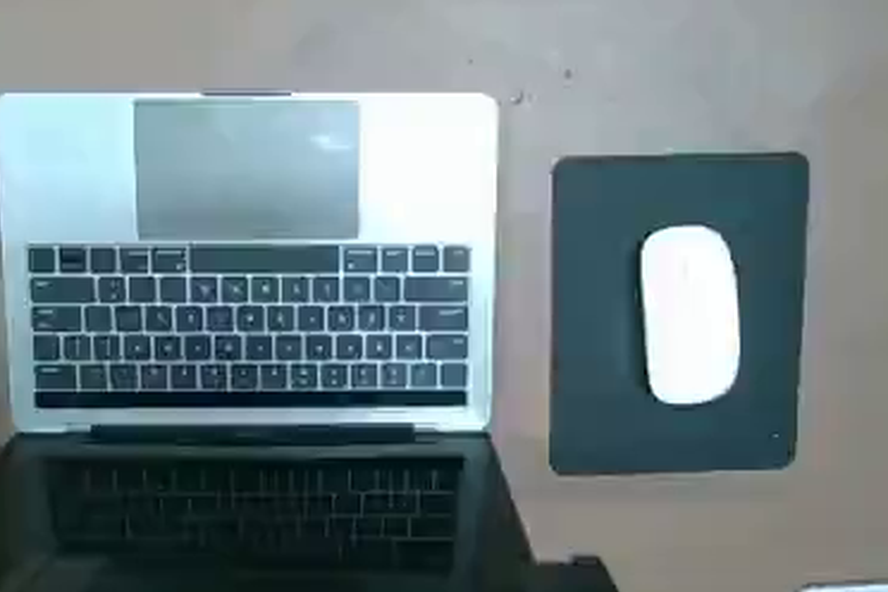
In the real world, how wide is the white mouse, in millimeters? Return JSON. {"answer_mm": 57}
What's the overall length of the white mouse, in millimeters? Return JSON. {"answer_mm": 114}
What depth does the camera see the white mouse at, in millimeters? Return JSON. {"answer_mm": 565}
